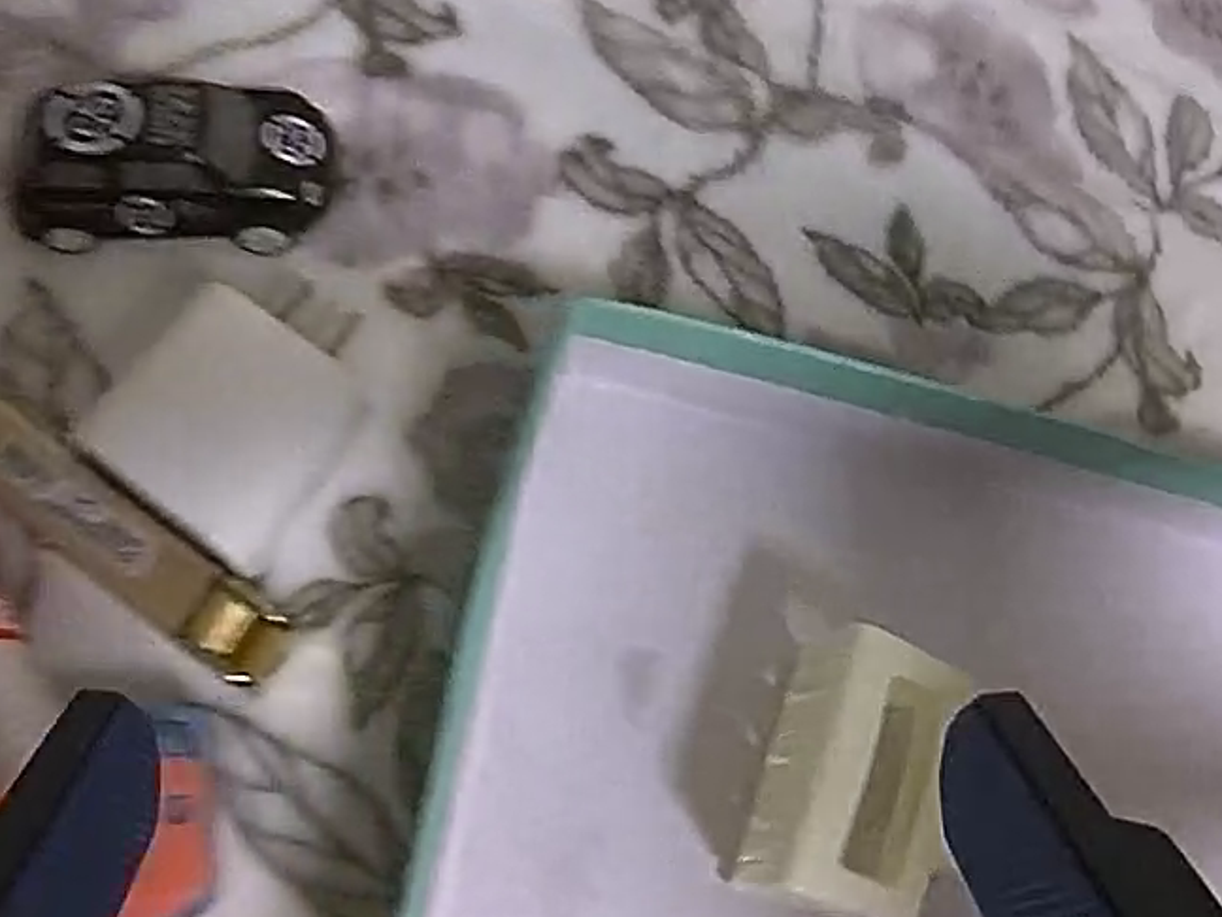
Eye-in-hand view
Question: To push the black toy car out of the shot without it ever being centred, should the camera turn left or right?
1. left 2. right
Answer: 2

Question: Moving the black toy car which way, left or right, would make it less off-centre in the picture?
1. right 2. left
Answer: 1

